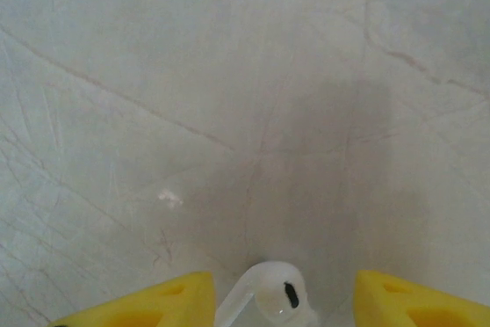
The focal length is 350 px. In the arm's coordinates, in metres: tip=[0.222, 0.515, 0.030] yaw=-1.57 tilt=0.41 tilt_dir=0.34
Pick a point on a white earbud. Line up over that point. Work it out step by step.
White earbud: at (276, 282)
Where the gripper would land: (285, 278)
Error right in the picture ~ -0.003 m
Error up in the picture ~ -0.001 m
Picture right, in the arm's axes = (cos(yaw), sin(yaw)) = (cos(-1.57), sin(-1.57)) = (0.001, -1.000)
Picture up, in the arm's axes = (-sin(yaw), cos(yaw)) = (1.000, 0.001)
Move = error right * picture right + error up * picture up = -0.003 * (0.001, -1.000) + (-0.001) * (1.000, 0.001) = (-0.001, 0.003) m
Goal = tip + move = (0.222, 0.515) + (-0.001, 0.003) = (0.221, 0.518) m
Length of the move = sqrt((-0.001)**2 + 0.003**2) = 0.003 m
Lined up already (within 0.02 m)? 0.003 < 0.02, so yes
